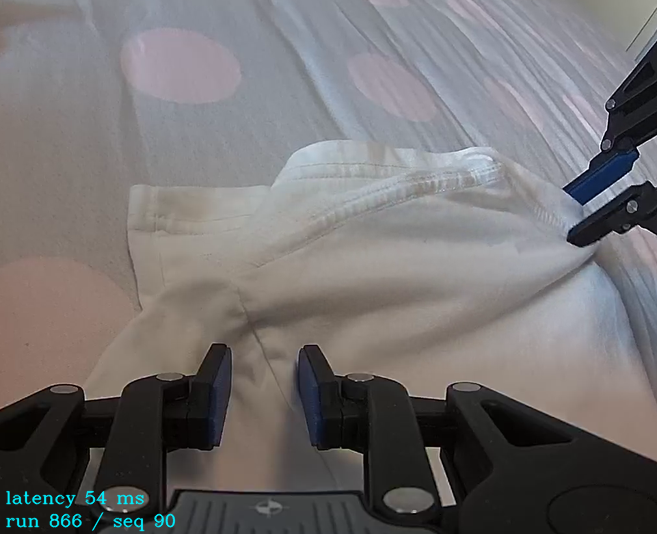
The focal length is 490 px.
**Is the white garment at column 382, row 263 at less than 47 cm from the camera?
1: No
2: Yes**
2: Yes

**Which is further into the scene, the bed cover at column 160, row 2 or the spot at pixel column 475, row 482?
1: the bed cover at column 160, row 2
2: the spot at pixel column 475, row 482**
1: the bed cover at column 160, row 2

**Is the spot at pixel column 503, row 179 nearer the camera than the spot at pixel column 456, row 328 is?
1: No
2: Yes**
1: No

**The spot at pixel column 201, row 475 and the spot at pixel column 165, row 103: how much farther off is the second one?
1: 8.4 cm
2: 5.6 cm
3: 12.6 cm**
1: 8.4 cm

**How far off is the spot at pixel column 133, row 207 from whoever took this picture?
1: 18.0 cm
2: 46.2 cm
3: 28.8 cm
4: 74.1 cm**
1: 18.0 cm

